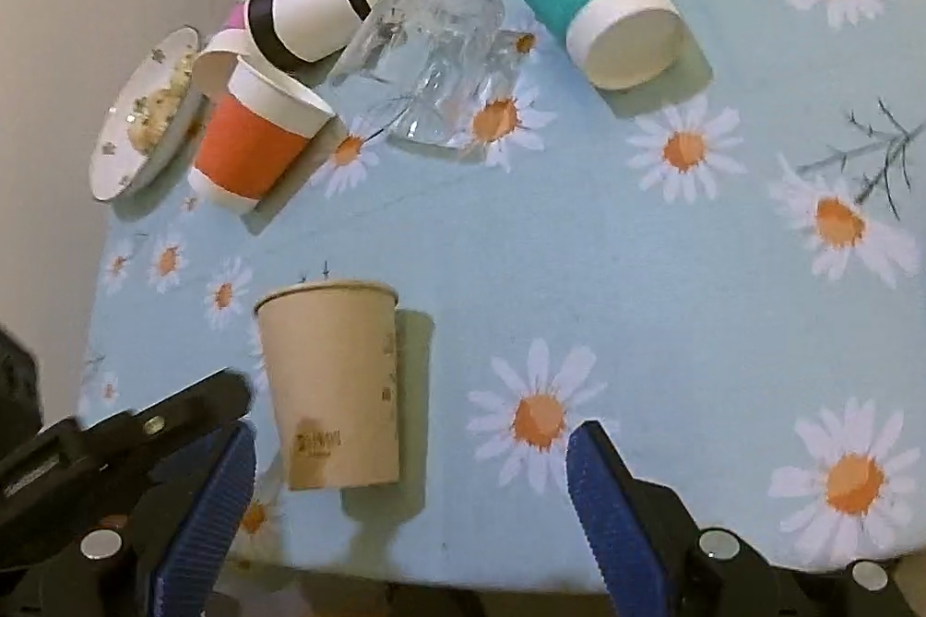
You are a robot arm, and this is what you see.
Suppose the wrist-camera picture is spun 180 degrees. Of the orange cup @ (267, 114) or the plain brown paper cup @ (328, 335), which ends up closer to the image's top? the plain brown paper cup
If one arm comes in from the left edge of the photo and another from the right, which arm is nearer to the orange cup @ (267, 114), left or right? left
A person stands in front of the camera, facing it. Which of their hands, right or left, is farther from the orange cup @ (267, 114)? left
